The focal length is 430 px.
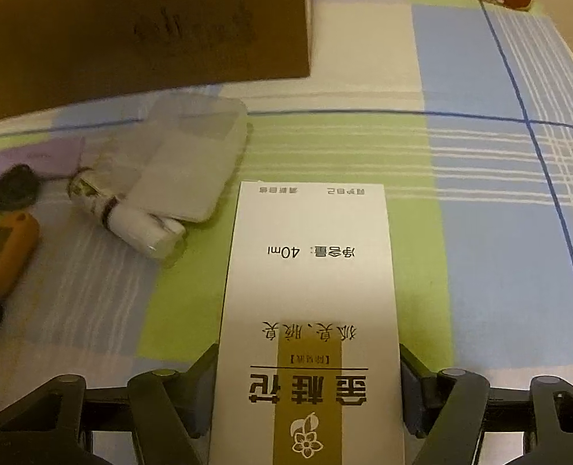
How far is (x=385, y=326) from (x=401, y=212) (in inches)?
4.70

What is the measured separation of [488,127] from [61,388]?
0.277 metres

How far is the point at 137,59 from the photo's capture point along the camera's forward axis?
0.289 m

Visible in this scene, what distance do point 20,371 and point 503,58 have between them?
16.02 inches

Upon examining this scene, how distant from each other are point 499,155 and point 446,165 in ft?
0.126

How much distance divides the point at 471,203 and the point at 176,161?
0.180m

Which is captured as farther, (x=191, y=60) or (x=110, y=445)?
(x=191, y=60)

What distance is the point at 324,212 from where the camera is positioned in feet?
0.470

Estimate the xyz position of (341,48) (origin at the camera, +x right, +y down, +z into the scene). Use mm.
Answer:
(43, -148, 324)

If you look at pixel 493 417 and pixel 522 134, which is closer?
pixel 493 417

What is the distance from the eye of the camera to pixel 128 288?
0.216 m

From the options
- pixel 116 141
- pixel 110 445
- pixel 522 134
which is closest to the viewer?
pixel 110 445

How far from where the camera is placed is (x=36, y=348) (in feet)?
0.658

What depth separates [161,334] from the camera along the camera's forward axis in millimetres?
199

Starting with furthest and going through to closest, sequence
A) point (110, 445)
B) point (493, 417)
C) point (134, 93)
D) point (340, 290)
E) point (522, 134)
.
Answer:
point (134, 93), point (522, 134), point (110, 445), point (340, 290), point (493, 417)

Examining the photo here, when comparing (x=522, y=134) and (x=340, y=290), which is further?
(x=522, y=134)

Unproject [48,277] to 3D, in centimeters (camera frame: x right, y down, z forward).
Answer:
(-14.1, 2.5, 22.6)

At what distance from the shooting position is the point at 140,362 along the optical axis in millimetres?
191

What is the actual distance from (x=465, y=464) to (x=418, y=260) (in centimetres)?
16.0

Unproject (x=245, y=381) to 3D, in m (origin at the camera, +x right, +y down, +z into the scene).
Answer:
(-0.011, 0.040, 0.112)

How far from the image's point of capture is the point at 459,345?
0.184 m

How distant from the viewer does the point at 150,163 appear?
269 millimetres

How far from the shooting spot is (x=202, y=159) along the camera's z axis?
26.5cm
